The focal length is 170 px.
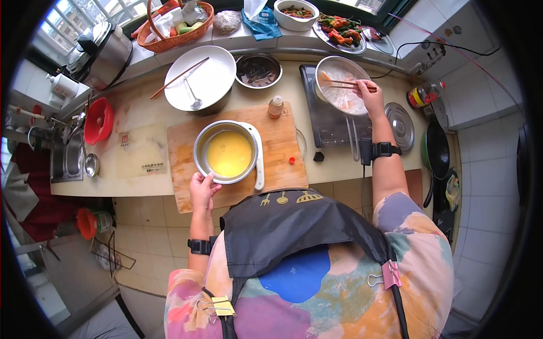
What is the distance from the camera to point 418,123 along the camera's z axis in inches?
28.22

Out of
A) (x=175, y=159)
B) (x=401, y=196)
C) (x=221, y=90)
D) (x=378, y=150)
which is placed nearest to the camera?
(x=401, y=196)

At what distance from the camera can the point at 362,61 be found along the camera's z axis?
58.4cm

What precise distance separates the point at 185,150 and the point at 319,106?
1.716 ft

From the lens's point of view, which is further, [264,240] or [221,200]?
[221,200]

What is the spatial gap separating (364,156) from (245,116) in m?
0.42

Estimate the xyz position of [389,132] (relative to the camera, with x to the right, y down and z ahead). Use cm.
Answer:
(31.6, -9.2, 35.9)

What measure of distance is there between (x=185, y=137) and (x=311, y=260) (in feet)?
1.95

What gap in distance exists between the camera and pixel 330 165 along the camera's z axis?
64.3 centimetres

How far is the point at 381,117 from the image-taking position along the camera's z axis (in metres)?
0.37

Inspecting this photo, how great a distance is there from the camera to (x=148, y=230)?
1.29 metres

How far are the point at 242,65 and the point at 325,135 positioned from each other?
432 mm

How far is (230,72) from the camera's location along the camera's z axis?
480mm

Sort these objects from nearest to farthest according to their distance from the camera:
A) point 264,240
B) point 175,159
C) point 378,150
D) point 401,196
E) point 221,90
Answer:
point 264,240 → point 401,196 → point 378,150 → point 221,90 → point 175,159

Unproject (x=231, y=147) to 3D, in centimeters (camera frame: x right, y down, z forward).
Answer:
(-11.0, -6.4, 53.6)

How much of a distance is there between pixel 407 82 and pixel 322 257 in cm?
121.0

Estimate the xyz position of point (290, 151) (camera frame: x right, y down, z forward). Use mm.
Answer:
(87, -59, 620)

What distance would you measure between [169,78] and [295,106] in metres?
0.49

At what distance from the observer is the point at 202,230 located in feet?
1.27

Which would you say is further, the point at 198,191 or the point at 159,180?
the point at 159,180

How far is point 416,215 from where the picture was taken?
0.648 ft

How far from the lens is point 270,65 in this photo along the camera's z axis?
0.63m

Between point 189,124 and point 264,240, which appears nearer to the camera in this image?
point 264,240
